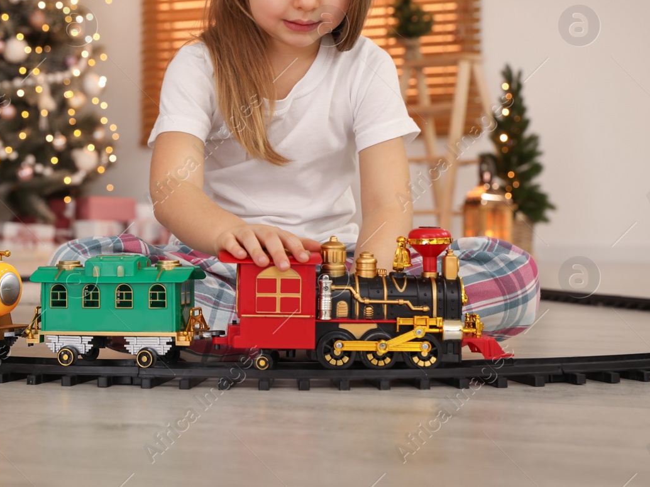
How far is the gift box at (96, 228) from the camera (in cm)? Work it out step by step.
Edge pixels: (73, 229), (125, 227)
Physical span ≈ 26.7 cm
Apparent span = √((125 − 73)² + (229 − 227)²) = 52 px
Focal length ≈ 850 px
Distance = focal length × physical span ÷ apparent span = 850 × 26.7 ÷ 52 = 436.4 cm
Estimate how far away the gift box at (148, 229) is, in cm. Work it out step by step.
Edge pixels: (130, 223), (168, 242)
Physical span ≈ 22.2 cm
Apparent span = √((168 − 130)² + (242 − 223)²) = 42 px
Distance = focal length × physical span ÷ apparent span = 850 × 22.2 ÷ 42 = 449.3 cm
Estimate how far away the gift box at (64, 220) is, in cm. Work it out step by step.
Edge pixels: (61, 197), (68, 240)
Physical span ≈ 22.9 cm
Apparent span = √((68 − 61)² + (240 − 197)²) = 44 px
Distance = focal length × physical span ÷ apparent span = 850 × 22.9 ÷ 44 = 442.4 cm
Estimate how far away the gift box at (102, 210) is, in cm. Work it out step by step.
Edge pixels: (76, 207), (135, 210)
Physical span ≈ 30.5 cm
Apparent span = √((135 − 76)² + (210 − 207)²) = 59 px
Distance = focal length × physical span ÷ apparent span = 850 × 30.5 ÷ 59 = 439.4 cm
